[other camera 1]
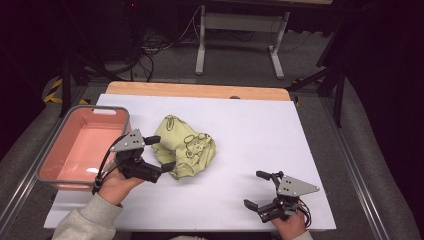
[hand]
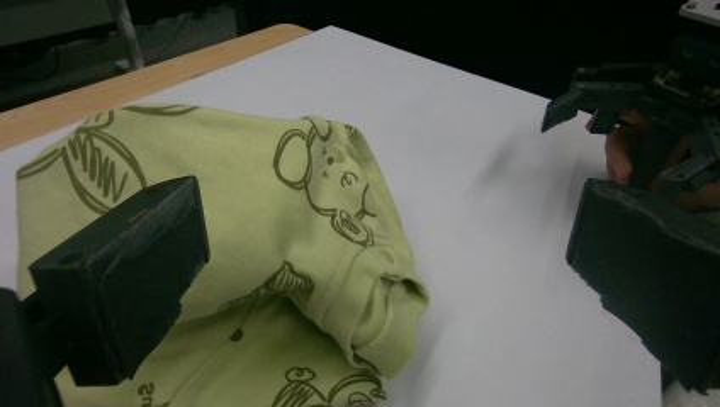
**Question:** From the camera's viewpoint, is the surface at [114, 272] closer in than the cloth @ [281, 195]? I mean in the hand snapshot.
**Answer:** Yes.

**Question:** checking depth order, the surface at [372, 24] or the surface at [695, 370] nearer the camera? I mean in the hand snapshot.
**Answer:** Checking the surface at [372, 24] against the surface at [695, 370], the one with less depth is the surface at [695, 370].

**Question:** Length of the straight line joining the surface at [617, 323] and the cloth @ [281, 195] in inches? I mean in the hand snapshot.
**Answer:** The real-world distance between the surface at [617, 323] and the cloth @ [281, 195] is approximately 9.7 in.

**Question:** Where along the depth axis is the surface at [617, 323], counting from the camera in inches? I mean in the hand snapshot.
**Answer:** The distance from the camera to the surface at [617, 323] is 10.0 in.

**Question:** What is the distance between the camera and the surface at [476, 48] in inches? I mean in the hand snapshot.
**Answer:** Looking through the camera, the surface at [476, 48] is about 36.4 in away.

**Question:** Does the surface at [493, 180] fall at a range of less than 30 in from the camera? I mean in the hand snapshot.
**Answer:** Yes.

